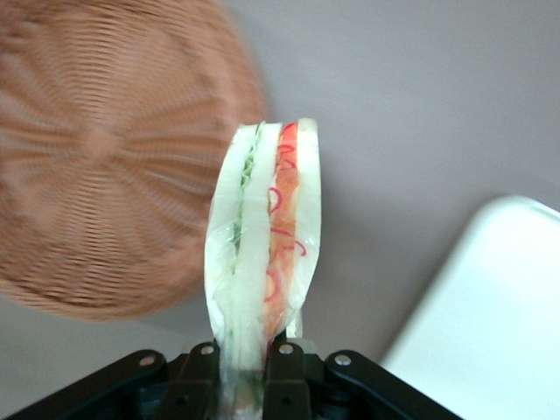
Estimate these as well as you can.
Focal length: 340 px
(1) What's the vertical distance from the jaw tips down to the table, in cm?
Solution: The drop is 14.6 cm.
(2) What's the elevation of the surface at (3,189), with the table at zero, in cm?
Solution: Its height is 1.5 cm.
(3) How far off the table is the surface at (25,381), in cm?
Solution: Its height is 0.0 cm.
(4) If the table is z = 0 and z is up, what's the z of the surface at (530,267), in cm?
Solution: Its height is 0.0 cm.
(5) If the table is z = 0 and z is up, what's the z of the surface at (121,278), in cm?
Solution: It's 2.6 cm up.
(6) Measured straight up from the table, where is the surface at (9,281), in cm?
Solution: It's 5.4 cm up.
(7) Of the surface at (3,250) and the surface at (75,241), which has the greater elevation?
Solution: The surface at (3,250) is higher.
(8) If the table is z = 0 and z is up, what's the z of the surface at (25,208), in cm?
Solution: Its height is 1.5 cm.
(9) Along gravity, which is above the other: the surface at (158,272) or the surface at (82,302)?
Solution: The surface at (82,302) is higher.
